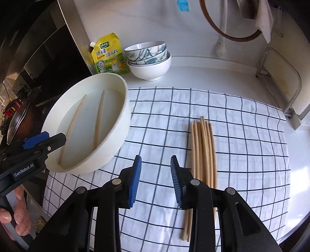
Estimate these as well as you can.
Estimate the distance that separates the spot at column 165, row 33 and the checked cloth at pixel column 242, row 135. No need to be exact. Tell me briefly.

About 38cm.

ok so the checked cloth at pixel column 242, row 135 and the yellow seasoning pouch at pixel column 109, row 56, which one is further away from the camera in this shot
Tell me briefly.

It's the yellow seasoning pouch.

how far away is the round white basin at pixel column 116, row 135 from the camera in this shot
No need to be exact. Tell me briefly.

It's 20cm away.

which is deeper the spot at column 204, row 166 or the spot at column 61, row 97
Tell me briefly.

The spot at column 61, row 97, by depth.

What's the depth to the spot at column 69, row 101? No need to be exact. Tell me briefly.

Maybe 31cm.

